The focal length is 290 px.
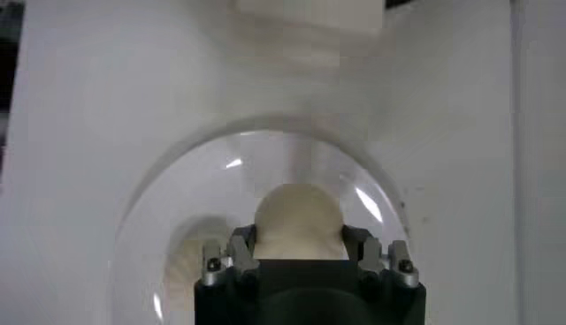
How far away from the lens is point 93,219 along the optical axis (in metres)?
0.309

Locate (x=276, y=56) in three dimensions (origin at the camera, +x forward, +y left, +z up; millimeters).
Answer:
(341, 12, 127)

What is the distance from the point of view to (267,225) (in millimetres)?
230

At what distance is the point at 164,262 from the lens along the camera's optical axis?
306mm

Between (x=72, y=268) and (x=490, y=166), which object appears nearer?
(x=72, y=268)

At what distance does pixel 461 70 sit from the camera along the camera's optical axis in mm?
363

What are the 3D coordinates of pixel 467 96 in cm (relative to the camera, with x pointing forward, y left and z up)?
(36.1, -22.7, 8.4)

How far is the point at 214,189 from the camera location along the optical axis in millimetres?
314

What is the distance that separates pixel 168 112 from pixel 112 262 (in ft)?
0.551

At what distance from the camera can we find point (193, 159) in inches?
11.95

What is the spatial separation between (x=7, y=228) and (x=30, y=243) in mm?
28

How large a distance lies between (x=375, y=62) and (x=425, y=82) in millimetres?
68

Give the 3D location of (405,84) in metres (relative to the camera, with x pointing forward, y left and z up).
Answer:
(0.354, -0.146, 0.098)

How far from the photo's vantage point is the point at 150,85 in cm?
32.7

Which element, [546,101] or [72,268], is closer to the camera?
[72,268]

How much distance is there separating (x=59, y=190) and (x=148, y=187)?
92 mm

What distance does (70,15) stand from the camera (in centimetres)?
32.5

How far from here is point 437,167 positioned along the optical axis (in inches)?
13.78

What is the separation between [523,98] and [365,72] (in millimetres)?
208

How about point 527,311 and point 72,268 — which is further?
point 527,311

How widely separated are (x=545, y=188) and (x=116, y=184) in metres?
0.489
